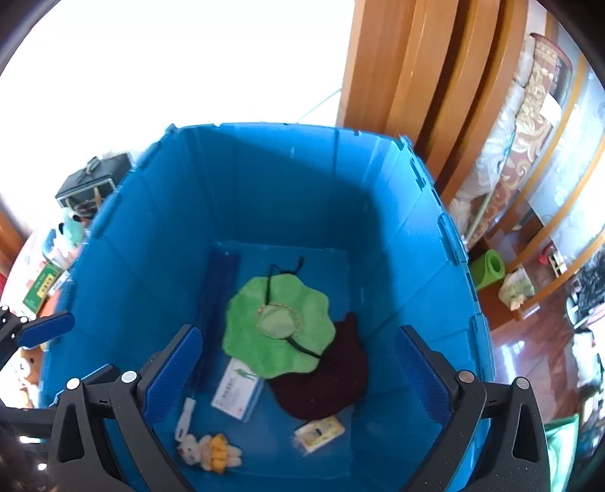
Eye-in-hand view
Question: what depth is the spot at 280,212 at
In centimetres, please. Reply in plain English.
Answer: The spot at 280,212 sits about 47.2 cm away.

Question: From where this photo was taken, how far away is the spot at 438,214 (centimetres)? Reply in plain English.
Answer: I'd say 22.1 cm.

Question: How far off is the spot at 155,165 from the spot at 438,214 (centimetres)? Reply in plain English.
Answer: About 37.9 cm apart.

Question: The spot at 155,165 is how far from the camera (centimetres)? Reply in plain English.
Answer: 27.8 cm from the camera.

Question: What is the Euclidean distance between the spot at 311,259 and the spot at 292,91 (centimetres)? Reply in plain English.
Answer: Estimated: 45.8 cm.

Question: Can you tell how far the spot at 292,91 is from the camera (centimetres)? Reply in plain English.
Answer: Roughly 52.0 cm.

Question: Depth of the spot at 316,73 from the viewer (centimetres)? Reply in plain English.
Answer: It's 48.3 cm away.

